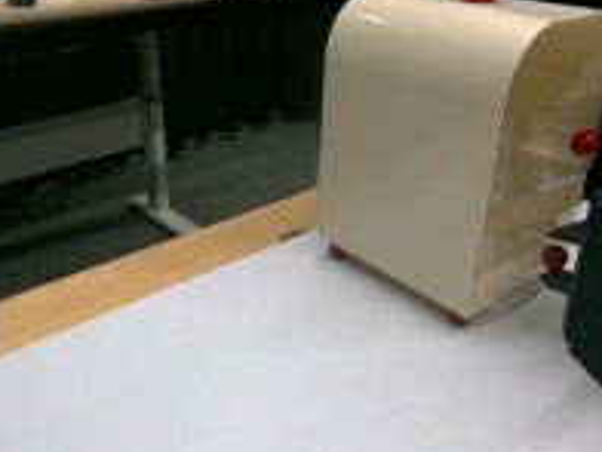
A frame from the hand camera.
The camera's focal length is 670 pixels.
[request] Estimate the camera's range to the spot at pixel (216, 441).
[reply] approximately 374 mm
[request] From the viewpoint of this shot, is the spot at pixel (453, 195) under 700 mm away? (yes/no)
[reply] yes
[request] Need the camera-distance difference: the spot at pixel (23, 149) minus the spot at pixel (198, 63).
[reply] approximately -761 mm
